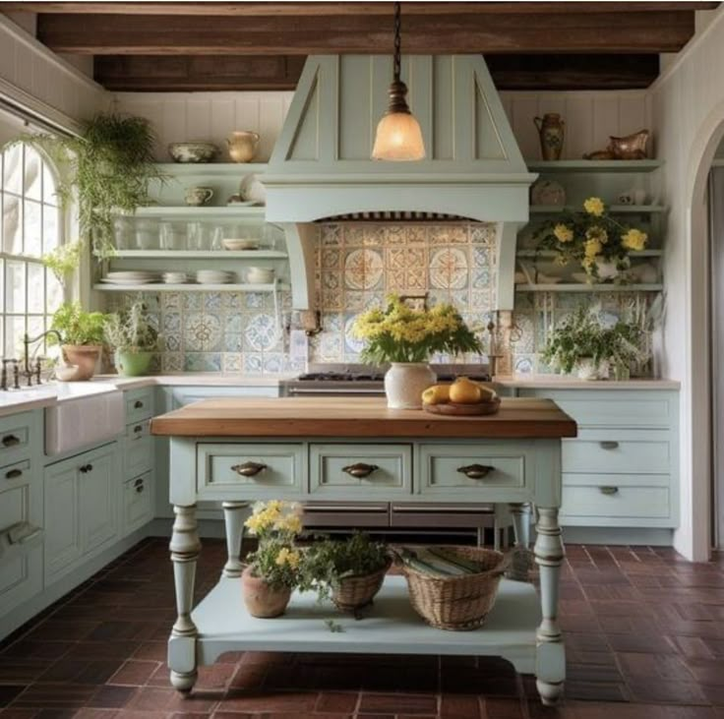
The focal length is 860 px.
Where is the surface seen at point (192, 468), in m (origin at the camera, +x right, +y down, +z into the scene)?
(-0.58, 0.37, 2.93)

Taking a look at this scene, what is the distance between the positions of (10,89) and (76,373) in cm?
159

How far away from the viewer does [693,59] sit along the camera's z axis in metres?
4.70

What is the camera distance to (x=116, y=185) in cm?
537

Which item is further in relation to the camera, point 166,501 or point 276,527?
point 166,501

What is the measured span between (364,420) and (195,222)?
329 cm

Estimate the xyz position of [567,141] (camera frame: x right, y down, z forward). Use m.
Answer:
(1.36, -1.45, 5.69)

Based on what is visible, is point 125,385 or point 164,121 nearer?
point 125,385

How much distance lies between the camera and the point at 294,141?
201 inches

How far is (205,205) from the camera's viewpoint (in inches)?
224

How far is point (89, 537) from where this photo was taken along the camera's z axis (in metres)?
4.22

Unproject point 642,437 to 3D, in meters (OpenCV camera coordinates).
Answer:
(1.63, 0.45, 4.98)

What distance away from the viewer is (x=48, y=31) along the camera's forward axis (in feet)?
15.8

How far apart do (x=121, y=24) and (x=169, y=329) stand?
6.38 ft

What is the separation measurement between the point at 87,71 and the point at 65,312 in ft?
5.30

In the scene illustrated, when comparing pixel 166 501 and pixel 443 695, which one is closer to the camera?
pixel 443 695

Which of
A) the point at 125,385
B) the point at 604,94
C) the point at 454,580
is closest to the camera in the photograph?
the point at 454,580

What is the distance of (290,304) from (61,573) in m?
2.45

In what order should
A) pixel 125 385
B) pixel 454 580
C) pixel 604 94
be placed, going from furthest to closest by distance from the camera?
pixel 604 94, pixel 125 385, pixel 454 580

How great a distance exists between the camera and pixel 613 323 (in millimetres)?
5629

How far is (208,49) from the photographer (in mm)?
4949

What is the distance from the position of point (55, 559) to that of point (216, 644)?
126 centimetres

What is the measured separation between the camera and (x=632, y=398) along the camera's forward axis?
16.3ft
